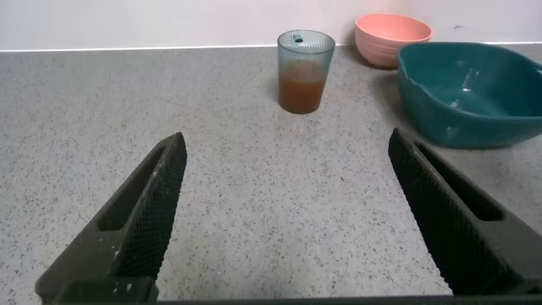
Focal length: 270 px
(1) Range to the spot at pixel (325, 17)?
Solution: 60.9 centimetres.
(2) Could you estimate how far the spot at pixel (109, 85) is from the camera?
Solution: 50.7 centimetres.
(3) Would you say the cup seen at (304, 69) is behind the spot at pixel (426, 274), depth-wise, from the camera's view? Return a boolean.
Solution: True
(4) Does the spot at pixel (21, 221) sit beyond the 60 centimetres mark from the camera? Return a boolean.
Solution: False
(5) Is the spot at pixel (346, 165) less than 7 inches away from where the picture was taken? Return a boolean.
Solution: False
